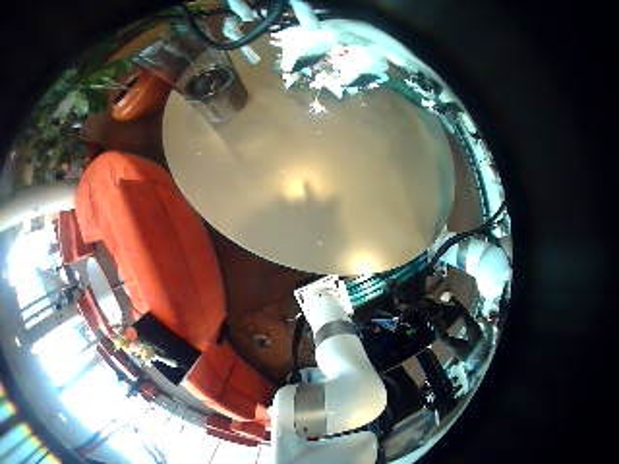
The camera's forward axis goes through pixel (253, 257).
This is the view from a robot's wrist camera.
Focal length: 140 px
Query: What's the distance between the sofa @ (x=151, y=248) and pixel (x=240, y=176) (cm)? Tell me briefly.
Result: From the sofa @ (x=151, y=248) to pixel (x=240, y=176) it is 57.5 cm.
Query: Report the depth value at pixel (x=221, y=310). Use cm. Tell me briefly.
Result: Looking through the camera, pixel (x=221, y=310) is about 108.5 cm away.
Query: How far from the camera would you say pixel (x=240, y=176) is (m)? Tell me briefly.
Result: Pixel (x=240, y=176) lies at roughly 0.276 m from the camera.
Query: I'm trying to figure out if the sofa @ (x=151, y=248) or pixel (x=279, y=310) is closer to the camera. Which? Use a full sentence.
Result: Of the sofa @ (x=151, y=248) and pixel (x=279, y=310), the camera is closer to the sofa @ (x=151, y=248).
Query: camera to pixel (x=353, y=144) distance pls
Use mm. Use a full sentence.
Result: The estimated depth of pixel (x=353, y=144) from the camera is 201 mm.
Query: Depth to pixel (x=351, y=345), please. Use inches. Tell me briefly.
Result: The depth of pixel (x=351, y=345) is 7.4 in.
